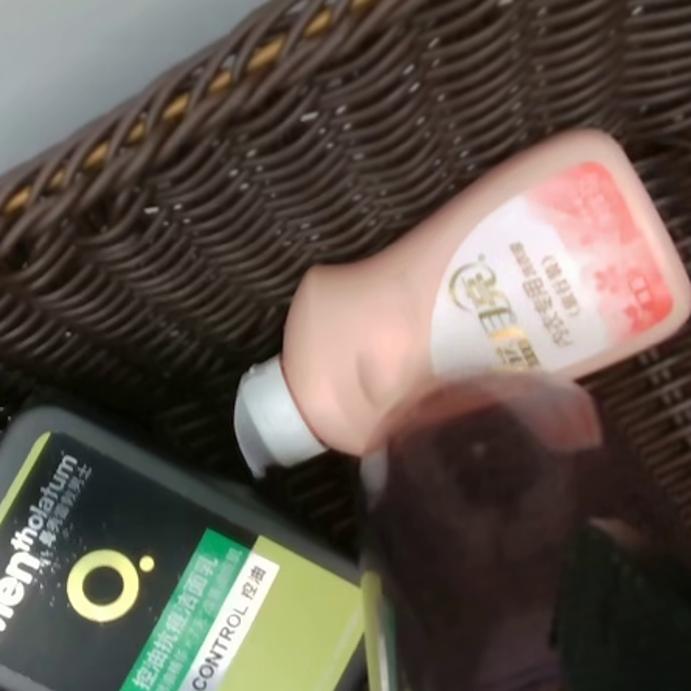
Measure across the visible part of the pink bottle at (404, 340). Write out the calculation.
Actual size ≈ 11.1 cm
Edges: (236, 425), (658, 213)
Size in the image = √((658 - 236)² + (425 - 213)²) = 472 px
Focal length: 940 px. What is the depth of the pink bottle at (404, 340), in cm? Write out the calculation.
Distance = focal length × actual size / size in the image = 940 × 11.1 / 472 = 22.1 cm
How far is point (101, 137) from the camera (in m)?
0.20
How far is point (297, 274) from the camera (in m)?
0.25
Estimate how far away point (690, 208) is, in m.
0.24
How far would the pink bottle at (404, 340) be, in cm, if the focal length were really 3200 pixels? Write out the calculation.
Distance = focal length × actual size / size in the image = 3200 × 11.1 / 472 = 75.3 cm
